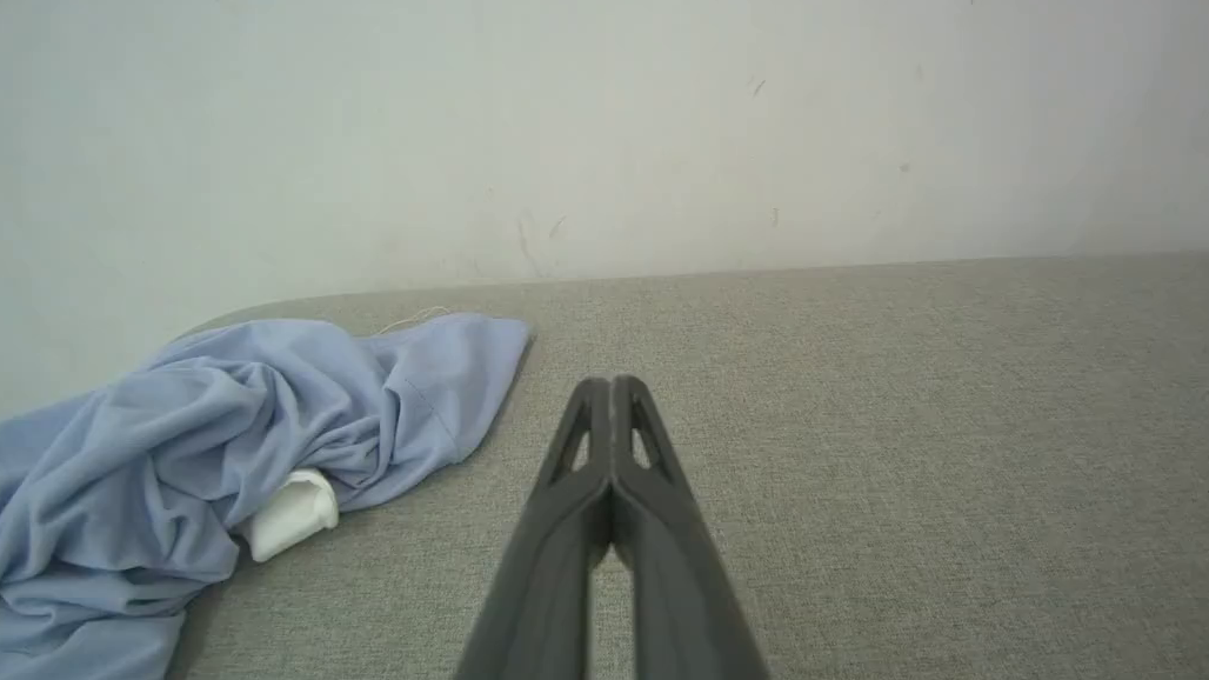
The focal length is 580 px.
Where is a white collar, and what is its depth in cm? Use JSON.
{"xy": [292, 514], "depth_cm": 25.5}
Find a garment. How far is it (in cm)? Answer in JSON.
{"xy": [176, 467], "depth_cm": 23.6}
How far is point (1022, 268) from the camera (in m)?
0.466
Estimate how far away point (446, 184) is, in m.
0.582
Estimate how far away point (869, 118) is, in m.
0.551
